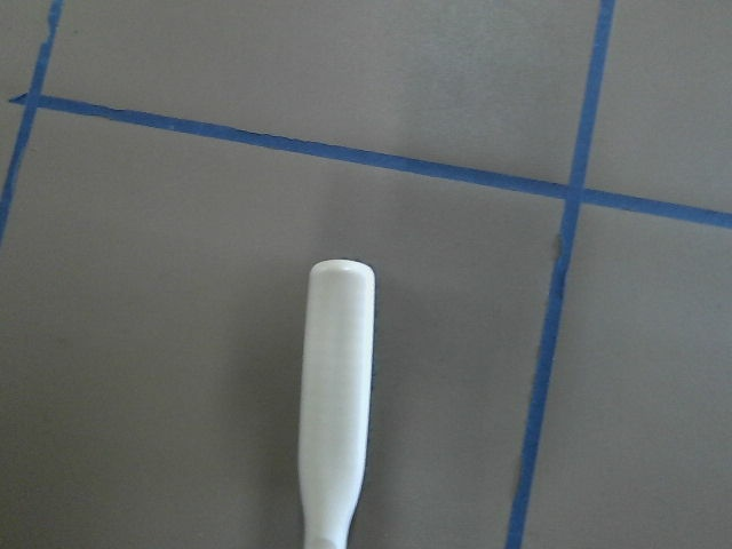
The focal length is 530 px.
The camera is separated from the spot at pixel (133, 84) by 15 inches.
Seen from the camera, the spot at pixel (488, 241) lies at a depth of 14 inches.
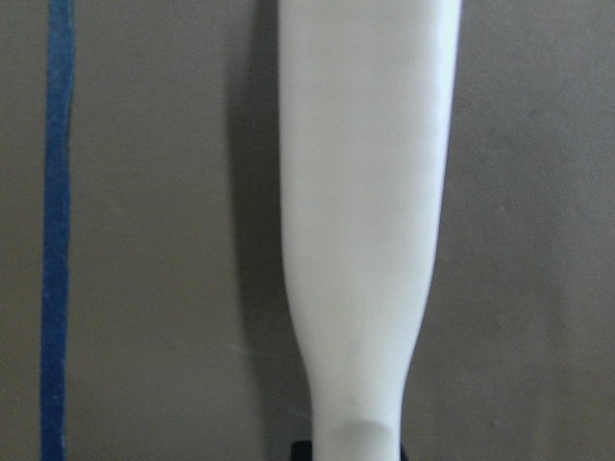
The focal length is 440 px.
The camera is separated from the spot at pixel (250, 398) by 7 inches.
Seen from the camera, the spot at pixel (75, 301) lies at a depth of 7 inches.
